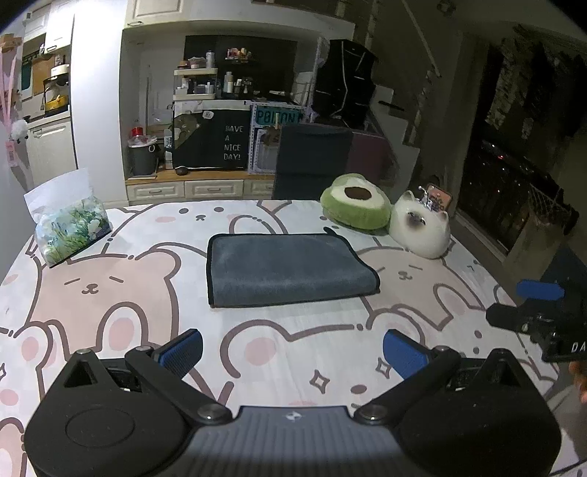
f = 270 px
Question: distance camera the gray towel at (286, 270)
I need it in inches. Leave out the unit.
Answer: 19.3

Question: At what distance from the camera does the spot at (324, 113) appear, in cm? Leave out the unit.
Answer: 185.2

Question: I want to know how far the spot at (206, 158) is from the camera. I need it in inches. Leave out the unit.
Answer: 78.8

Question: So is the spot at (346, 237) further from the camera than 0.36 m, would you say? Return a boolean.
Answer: true

